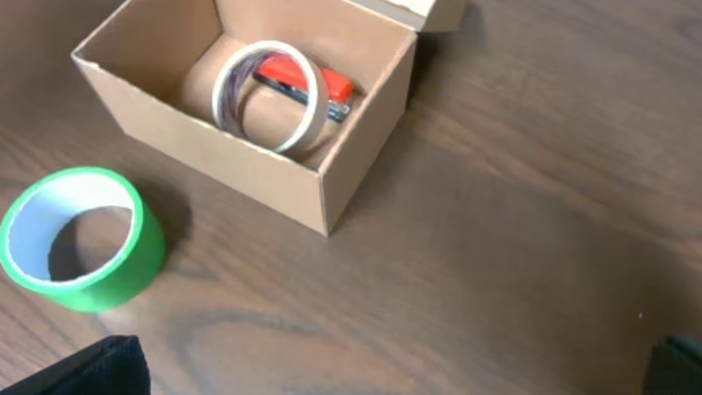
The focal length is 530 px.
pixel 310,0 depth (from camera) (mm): 400
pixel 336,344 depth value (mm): 369
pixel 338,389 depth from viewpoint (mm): 356
